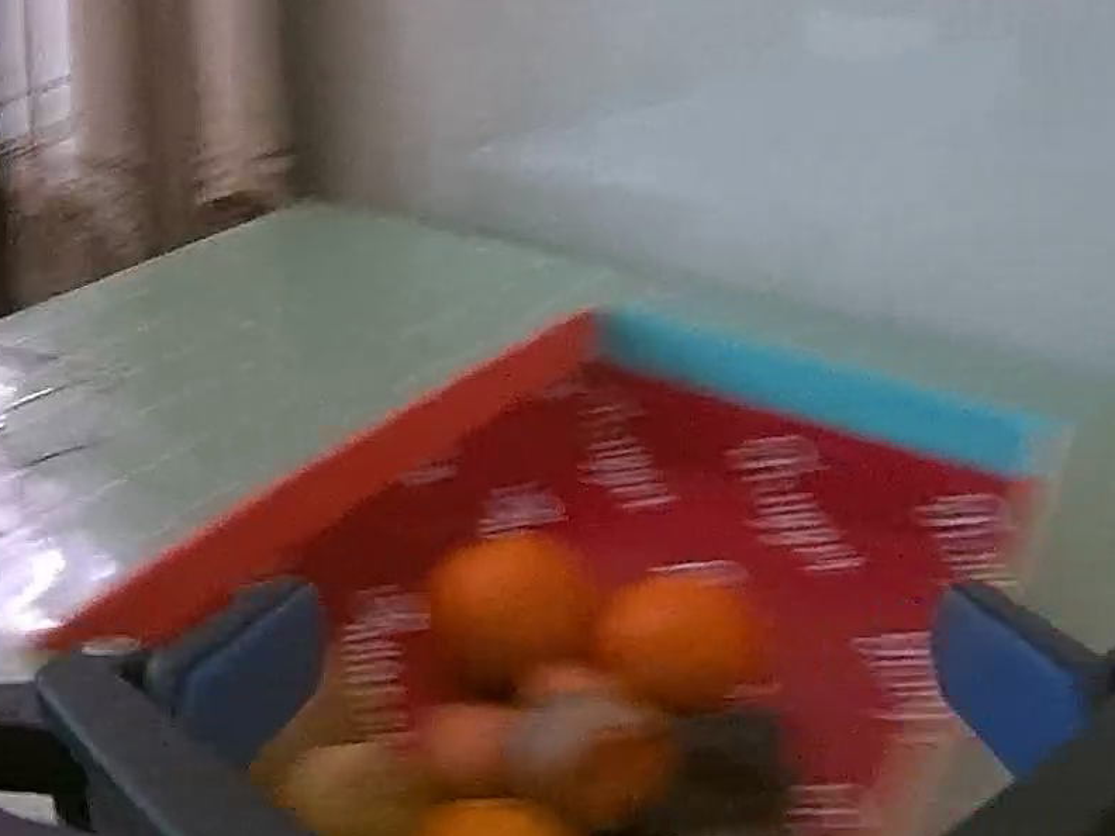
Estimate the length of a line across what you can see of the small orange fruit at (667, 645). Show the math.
Real span ~ 4.2 cm
Endpoints: (596, 645), (763, 645)
Span in the image = 763 - 596 = 167 px
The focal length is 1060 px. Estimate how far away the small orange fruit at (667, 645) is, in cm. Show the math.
Distance from the camera = focal length * real span / span in the image = 1060 * 4.2 / 167 = 26.7 cm
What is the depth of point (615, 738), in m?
0.201
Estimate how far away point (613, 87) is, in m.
0.590
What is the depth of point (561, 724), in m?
0.204
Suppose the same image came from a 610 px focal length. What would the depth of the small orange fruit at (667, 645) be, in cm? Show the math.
Distance from the camera = focal length * real span / span in the image = 610 * 4.2 / 167 = 15.3 cm
